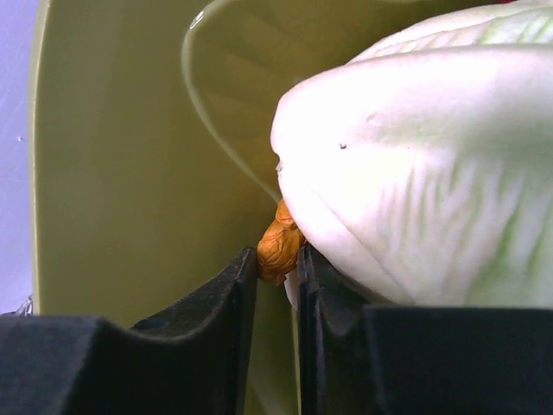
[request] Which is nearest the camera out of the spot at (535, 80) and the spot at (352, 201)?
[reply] the spot at (535, 80)
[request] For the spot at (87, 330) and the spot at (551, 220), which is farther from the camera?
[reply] the spot at (551, 220)
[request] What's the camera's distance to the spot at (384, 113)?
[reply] ~0.084 metres
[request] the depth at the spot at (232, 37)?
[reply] ~0.136 metres
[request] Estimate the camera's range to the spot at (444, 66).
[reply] ~0.074 metres
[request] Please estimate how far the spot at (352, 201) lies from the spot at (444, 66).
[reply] ~0.036 metres
